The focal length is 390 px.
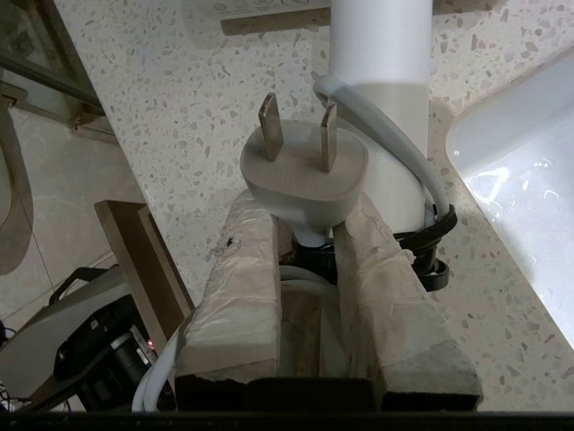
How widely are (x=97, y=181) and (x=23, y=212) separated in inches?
14.48

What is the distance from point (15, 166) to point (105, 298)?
693mm

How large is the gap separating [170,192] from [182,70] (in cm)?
6.7

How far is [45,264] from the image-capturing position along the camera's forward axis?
120.1cm

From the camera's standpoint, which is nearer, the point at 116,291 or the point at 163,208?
the point at 163,208

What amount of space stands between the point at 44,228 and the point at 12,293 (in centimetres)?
25.1

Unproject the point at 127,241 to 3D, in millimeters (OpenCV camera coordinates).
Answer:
(-270, 44, 642)

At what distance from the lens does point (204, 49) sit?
205 mm

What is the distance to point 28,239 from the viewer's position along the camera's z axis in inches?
48.32

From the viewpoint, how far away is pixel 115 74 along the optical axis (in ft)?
0.71

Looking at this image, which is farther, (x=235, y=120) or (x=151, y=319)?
(x=151, y=319)

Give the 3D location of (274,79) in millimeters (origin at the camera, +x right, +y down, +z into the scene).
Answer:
(-6, -69, 197)

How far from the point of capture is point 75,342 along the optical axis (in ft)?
3.01

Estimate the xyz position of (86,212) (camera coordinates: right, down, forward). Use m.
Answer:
(-0.611, -0.010, 1.151)

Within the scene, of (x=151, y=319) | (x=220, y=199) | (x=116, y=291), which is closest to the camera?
(x=220, y=199)

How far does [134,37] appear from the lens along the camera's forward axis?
215mm

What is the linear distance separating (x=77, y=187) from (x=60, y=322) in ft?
1.40

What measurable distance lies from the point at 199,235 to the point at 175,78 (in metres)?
0.09

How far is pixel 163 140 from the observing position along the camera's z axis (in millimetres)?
205

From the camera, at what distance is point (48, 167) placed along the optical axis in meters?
1.19

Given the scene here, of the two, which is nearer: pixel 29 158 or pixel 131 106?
pixel 131 106

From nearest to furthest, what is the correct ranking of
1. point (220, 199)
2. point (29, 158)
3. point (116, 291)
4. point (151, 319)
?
point (220, 199) → point (151, 319) → point (116, 291) → point (29, 158)

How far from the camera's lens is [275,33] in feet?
0.66
